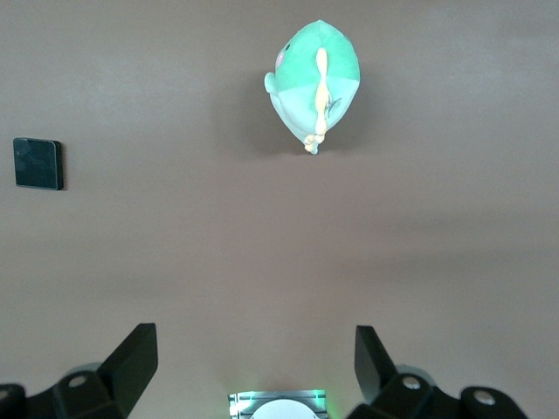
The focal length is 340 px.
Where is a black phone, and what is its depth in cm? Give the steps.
Pixel: (37, 157)
Endpoints: (38, 140), (38, 188)
Size in pixels = 188 - 140 = 48 px
True size ≈ 8.2 cm
Distance from the camera = focal length * true size / size in pixels = 340 * 8.2 / 48 = 58.1 cm
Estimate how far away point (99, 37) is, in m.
0.541
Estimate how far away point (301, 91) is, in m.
0.389
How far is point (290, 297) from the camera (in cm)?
63.0
